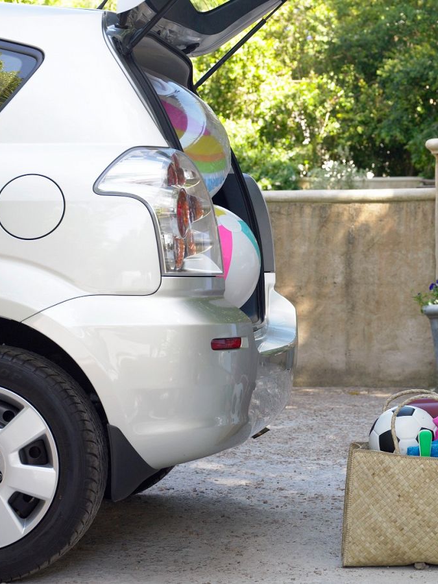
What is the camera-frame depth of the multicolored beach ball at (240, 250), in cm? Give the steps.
Edges: (228, 210), (239, 308)
True span across the view ≈ 33.2 cm
Span in pixels = sqrt((239 - 228)^2 + (308 - 210)^2) = 99 px
Focal length ≈ 990 px
Depth = focal length * true span / span in pixels = 990 * 33.2 / 99 = 332.0 cm
